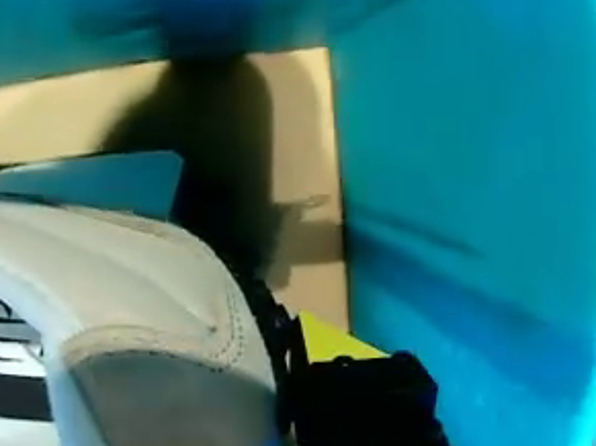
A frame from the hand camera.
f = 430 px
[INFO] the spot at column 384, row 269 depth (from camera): 16.2 cm.
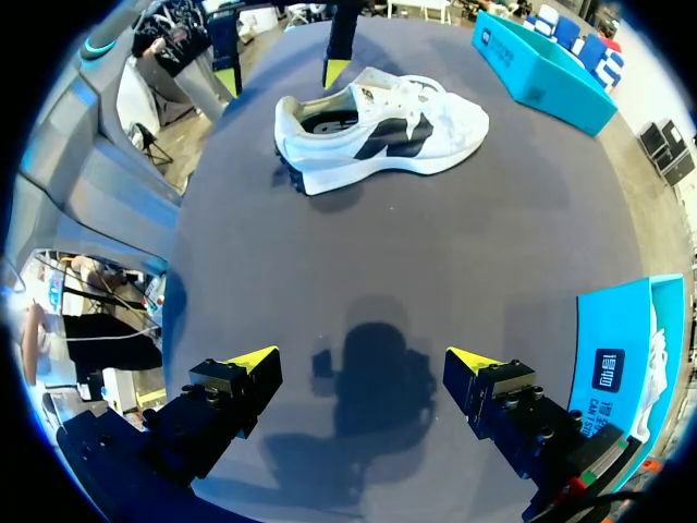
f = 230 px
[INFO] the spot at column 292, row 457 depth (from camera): 20.9 cm.
